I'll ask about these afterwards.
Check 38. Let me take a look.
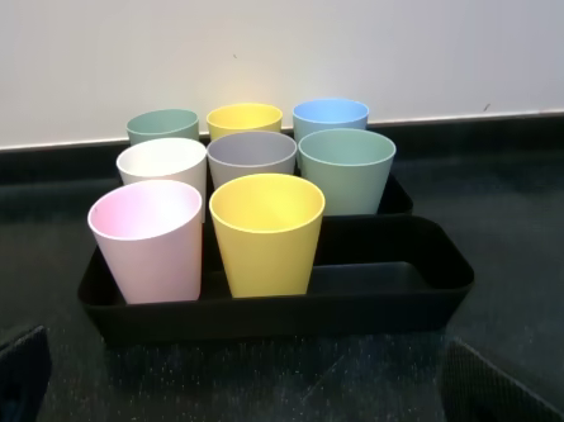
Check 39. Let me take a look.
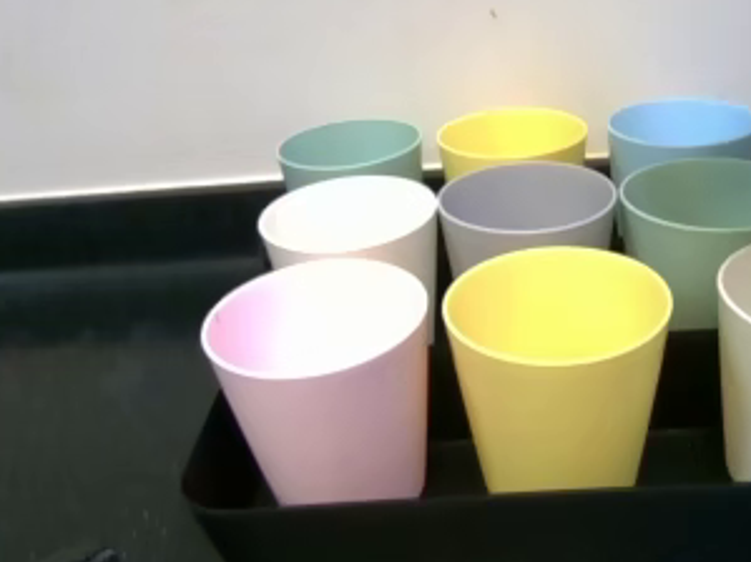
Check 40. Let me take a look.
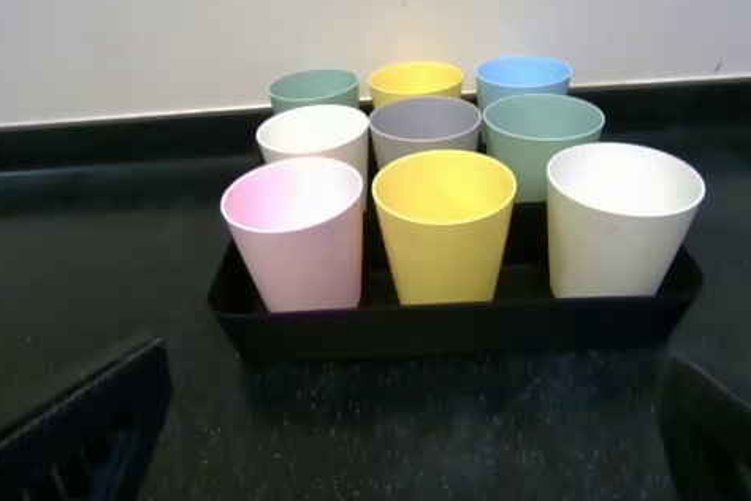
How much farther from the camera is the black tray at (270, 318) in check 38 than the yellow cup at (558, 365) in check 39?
3.6 centimeters

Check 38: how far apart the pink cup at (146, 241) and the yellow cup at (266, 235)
7.0 centimeters

